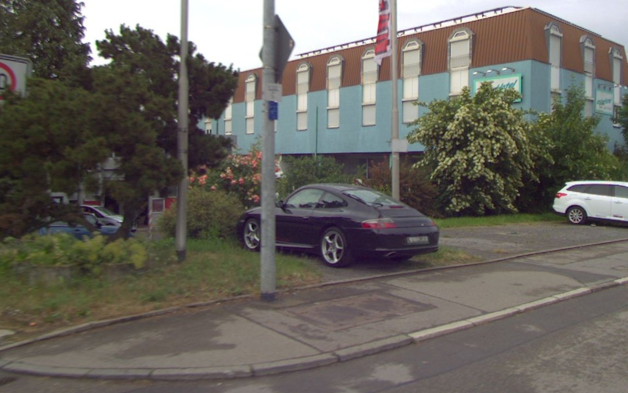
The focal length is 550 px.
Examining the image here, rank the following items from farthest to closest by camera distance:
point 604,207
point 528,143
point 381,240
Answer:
1. point 528,143
2. point 604,207
3. point 381,240

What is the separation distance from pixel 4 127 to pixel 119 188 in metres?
1.70

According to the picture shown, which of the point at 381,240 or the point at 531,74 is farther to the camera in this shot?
the point at 531,74

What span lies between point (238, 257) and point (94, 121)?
2.80m

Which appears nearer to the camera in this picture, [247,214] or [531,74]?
[247,214]

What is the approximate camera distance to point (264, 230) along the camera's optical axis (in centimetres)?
1098

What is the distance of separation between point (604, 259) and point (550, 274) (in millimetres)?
2473

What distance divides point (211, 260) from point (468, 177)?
16.1 m

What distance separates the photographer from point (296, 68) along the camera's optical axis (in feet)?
148

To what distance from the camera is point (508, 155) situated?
2083 cm

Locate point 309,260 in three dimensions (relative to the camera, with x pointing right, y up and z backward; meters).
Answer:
(-0.08, -0.96, -8.70)

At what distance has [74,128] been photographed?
22.7 ft

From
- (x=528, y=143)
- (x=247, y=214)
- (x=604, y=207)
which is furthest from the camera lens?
(x=528, y=143)

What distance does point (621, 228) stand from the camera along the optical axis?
16.7m

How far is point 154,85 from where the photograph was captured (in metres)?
7.86

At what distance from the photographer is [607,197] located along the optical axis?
719 inches

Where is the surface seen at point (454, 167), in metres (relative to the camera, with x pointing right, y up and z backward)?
(5.34, 1.05, -20.93)

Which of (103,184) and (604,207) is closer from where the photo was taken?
(103,184)

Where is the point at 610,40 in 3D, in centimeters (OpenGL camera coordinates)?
(2039, 1037, -3795)

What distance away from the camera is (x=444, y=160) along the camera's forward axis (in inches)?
808

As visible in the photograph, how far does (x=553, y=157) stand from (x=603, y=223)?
10.5 feet

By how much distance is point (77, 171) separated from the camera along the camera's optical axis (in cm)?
696

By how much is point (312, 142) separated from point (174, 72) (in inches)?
1419
